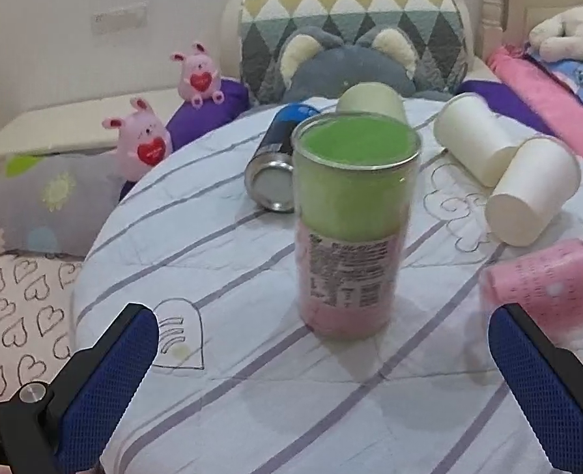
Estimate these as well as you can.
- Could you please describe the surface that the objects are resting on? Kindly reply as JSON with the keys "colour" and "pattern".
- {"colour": "white", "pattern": "dark diagonal stripes"}
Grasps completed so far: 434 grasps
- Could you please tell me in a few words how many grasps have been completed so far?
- 434 grasps completed.
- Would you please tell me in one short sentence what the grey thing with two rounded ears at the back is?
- It looks like a plush cushion shaped like an animal's head.
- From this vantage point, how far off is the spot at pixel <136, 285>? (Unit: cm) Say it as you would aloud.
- thirty centimetres
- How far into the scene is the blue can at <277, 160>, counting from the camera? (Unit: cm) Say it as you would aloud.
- thirty-three centimetres
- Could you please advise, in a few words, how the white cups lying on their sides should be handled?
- Grip gently to avoid crushing them.
